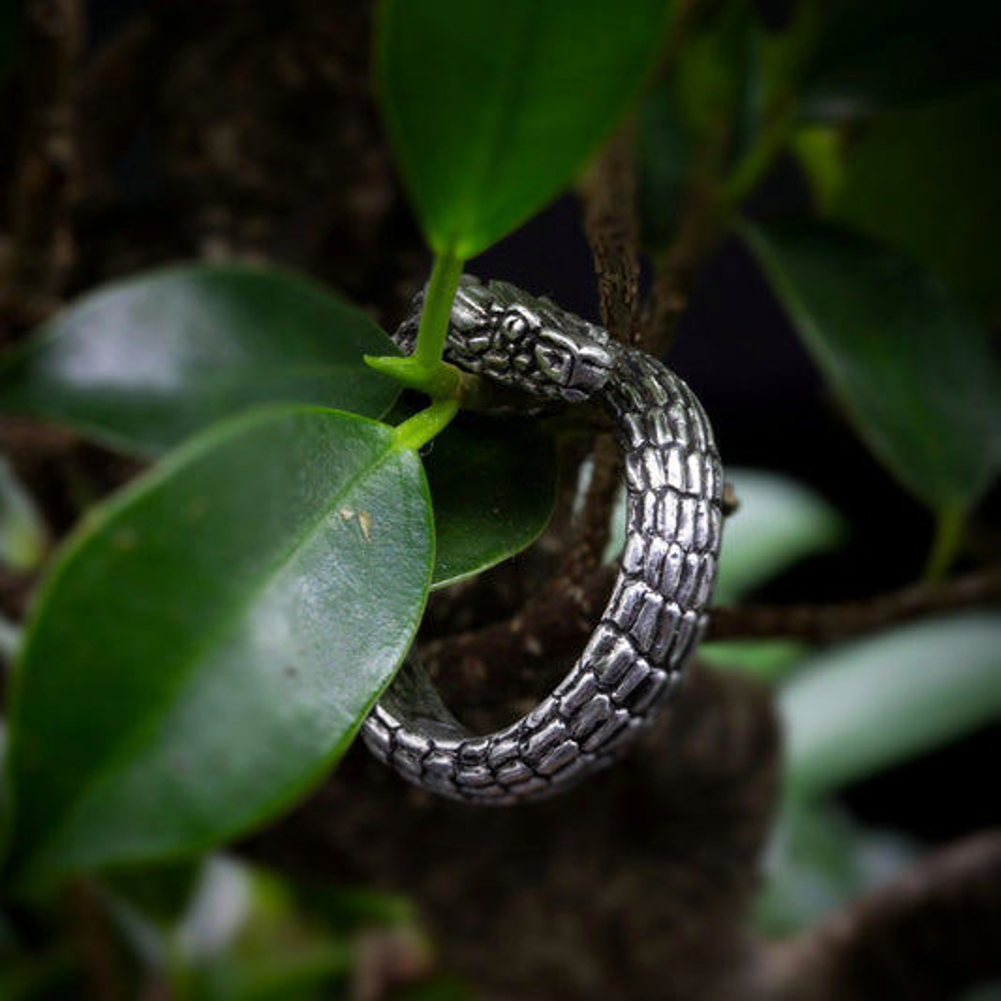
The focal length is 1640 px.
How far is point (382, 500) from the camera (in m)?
0.074
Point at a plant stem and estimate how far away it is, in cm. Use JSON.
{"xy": [438, 310], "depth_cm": 7.4}
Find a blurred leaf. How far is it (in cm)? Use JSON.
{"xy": [487, 492], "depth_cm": 7.8}
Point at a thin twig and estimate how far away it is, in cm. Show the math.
Position in the image: (620, 323)
Endpoints: (575, 590), (628, 124)
Size in the image = sqrt((628 - 575)^2 + (590 - 124)^2) = 469 px
Real size ≈ 2.3 cm
Depth = focal length * real size / size in the image = 1640 * 2.3 / 469 = 8.0 cm
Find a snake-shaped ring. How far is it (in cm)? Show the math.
Position in the image: (641, 585)
Endpoints: (536, 795), (611, 340)
Size in the image = sqrt((611 - 536)^2 + (795 - 340)^2) = 461 px
Real size ≈ 2.1 cm
Depth = focal length * real size / size in the image = 1640 * 2.1 / 461 = 7.5 cm
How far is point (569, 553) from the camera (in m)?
0.081
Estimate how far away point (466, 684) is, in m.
0.082
